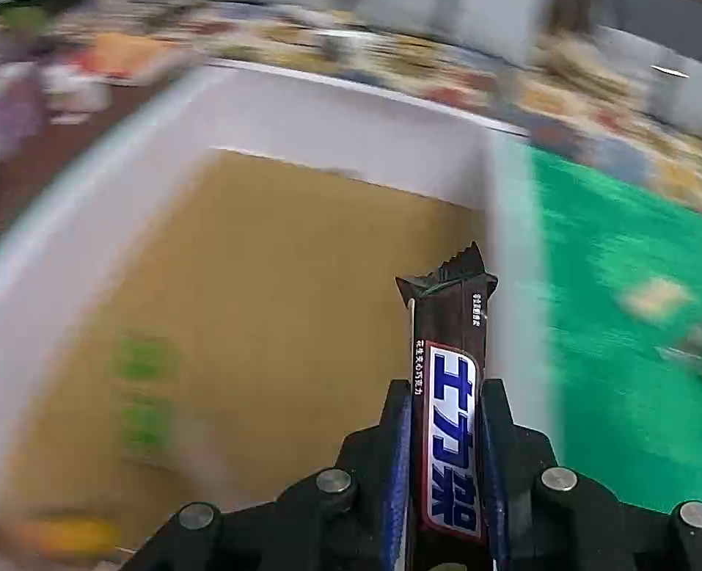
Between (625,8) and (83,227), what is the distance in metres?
1.45

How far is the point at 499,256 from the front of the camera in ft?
0.96

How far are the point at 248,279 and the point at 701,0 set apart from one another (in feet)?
5.34

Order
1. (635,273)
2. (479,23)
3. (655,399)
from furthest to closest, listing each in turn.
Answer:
(479,23) → (635,273) → (655,399)

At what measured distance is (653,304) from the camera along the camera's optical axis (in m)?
0.40

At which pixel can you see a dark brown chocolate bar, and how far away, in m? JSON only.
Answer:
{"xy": [450, 405], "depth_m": 0.105}

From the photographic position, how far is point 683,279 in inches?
18.28

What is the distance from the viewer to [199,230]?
41.2 cm

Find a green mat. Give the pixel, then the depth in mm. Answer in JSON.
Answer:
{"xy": [695, 361], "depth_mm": 369}

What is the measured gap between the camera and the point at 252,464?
27.6 centimetres

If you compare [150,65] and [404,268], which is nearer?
[404,268]

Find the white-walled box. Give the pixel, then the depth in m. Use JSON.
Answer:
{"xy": [336, 97], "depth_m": 0.425}

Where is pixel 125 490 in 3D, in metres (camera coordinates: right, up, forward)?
(-0.154, -0.131, 0.248)

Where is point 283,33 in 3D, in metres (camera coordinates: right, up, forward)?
(-0.200, 0.633, 1.023)

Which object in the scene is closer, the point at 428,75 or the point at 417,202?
the point at 417,202

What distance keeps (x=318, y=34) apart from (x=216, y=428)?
98.9 cm

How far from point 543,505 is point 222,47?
109.4 cm

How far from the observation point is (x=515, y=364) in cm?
23.7

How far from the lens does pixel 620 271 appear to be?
451 mm

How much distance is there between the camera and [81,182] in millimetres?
297
